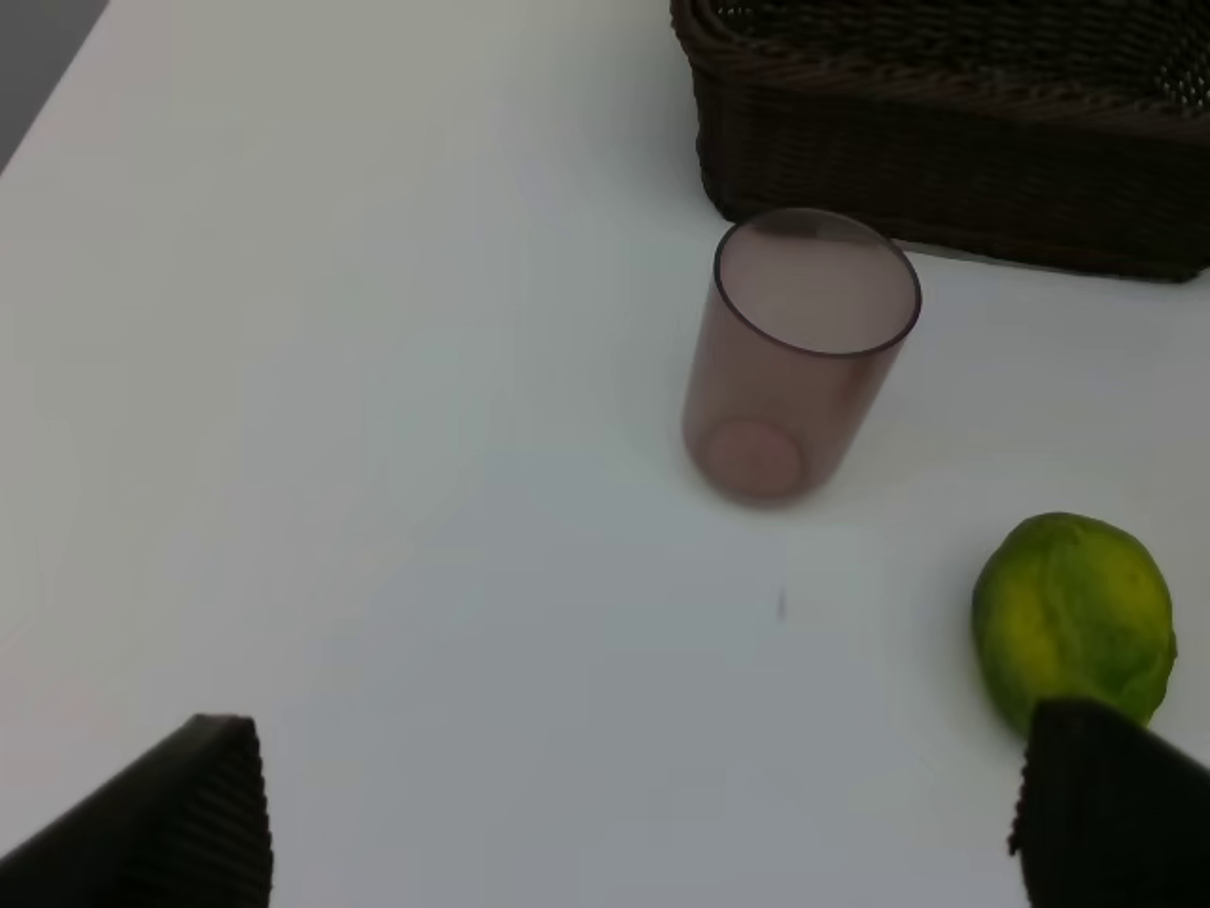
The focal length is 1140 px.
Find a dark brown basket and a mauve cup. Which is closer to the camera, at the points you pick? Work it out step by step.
Dark brown basket: at (1027, 131), depth ~ 45.9 cm
Mauve cup: at (813, 303), depth ~ 40.5 cm
Comparison: 40.5 < 45.9
Answer: mauve cup
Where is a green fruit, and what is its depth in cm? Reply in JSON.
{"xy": [1072, 604], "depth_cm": 36.2}
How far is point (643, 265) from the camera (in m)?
0.505
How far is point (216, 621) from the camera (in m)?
0.385
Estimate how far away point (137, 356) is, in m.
0.446
